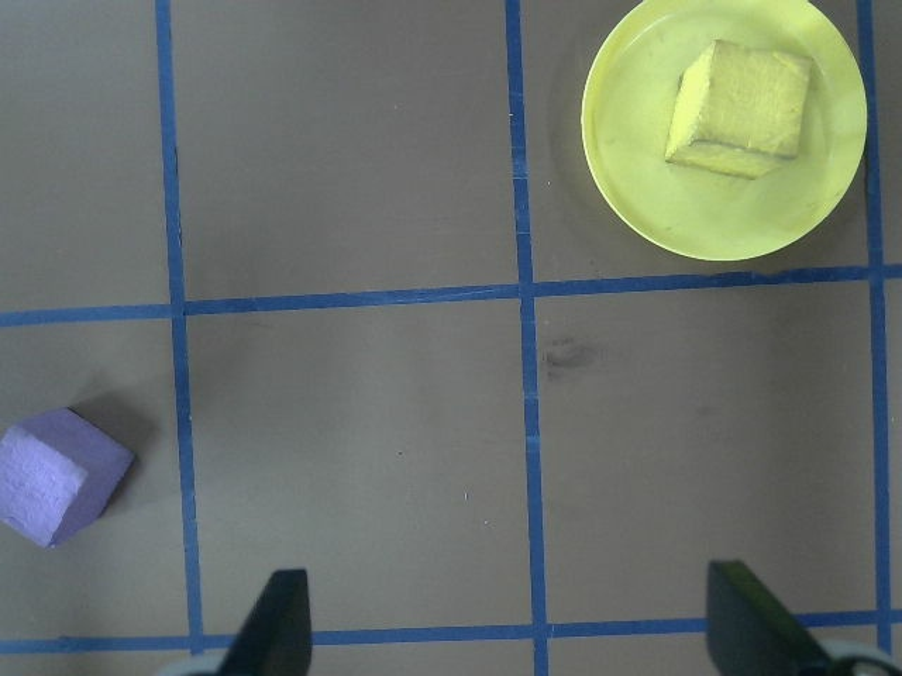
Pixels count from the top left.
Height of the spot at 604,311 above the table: 0 centimeters.
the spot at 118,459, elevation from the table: 2 centimeters.
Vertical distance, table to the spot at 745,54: 6 centimeters.
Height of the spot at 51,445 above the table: 5 centimeters.
